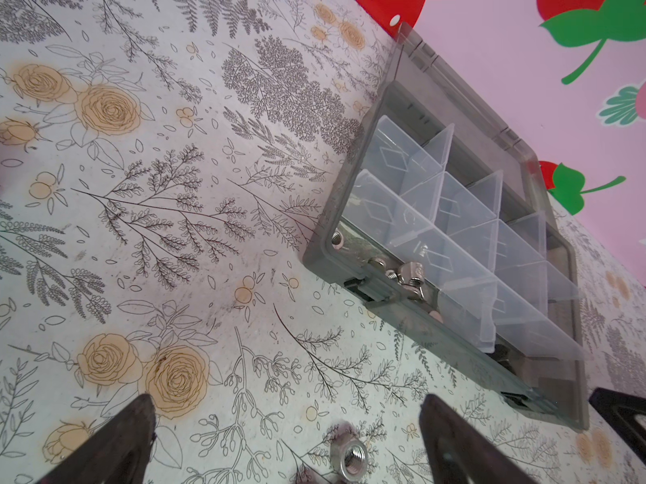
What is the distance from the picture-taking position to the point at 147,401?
0.08 meters

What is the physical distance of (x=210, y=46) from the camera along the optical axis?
0.24 meters

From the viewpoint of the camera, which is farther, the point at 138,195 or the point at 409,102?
the point at 409,102

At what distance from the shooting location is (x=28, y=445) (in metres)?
0.11

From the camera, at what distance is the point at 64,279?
14.1 cm

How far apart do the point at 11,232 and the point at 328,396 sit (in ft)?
0.74

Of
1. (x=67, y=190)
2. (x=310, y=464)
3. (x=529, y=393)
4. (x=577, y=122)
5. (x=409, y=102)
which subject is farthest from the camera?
(x=577, y=122)

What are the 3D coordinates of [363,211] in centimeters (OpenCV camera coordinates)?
(3.2, -2.4, 24.0)

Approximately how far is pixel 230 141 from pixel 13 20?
15.8cm

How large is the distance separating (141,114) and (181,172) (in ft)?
0.17

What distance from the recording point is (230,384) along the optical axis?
17.0 centimetres

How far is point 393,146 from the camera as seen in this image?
0.862ft

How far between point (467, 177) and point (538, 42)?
22.3 centimetres

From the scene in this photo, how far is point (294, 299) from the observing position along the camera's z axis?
0.21 meters

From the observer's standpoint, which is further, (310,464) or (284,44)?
(284,44)

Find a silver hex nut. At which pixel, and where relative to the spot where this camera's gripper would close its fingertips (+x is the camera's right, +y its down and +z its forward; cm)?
(351, 455), offset (3.2, 8.8, 10.1)

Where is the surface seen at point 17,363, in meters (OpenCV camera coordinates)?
(-0.160, 0.059, 0.120)

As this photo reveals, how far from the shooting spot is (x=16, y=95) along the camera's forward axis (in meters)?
0.15
